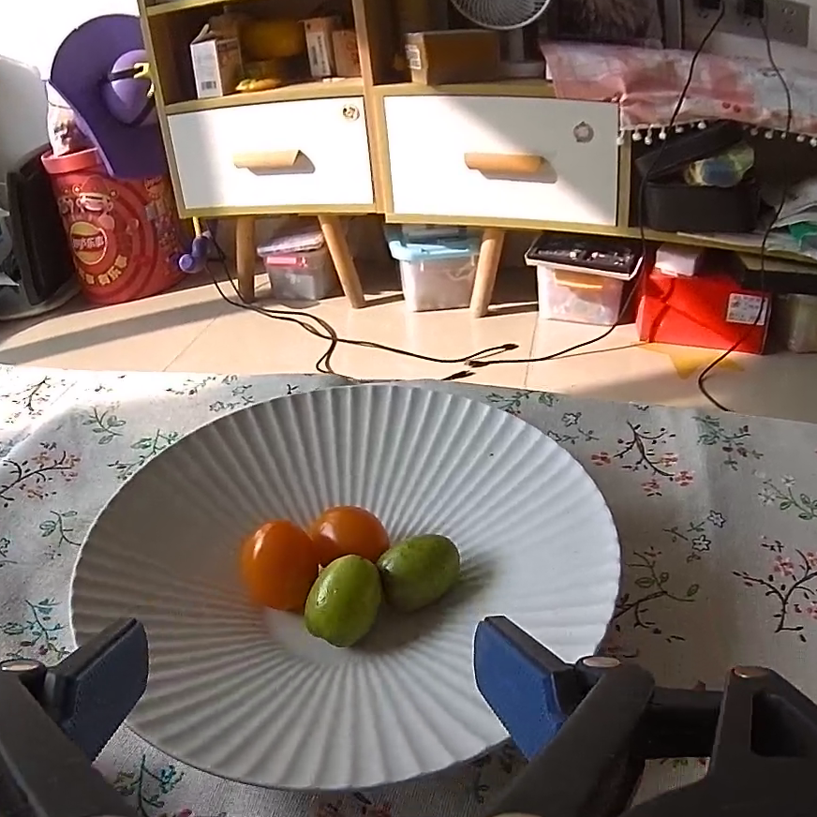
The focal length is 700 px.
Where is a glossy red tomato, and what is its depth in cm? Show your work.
Location: (344, 530)
Edges: (311, 537), (385, 530)
Span in the image = √((385 − 311)² + (537 − 530)²) = 74 px
Physical span ≈ 2.9 cm
Distance from the camera = focal length × physical span ÷ span in the image = 700 × 2.9 ÷ 74 = 27.4 cm
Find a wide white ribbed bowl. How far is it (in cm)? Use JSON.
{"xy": [245, 699], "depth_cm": 22.6}
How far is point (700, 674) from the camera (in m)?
0.218
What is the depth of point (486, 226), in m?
1.005
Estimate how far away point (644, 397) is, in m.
0.901
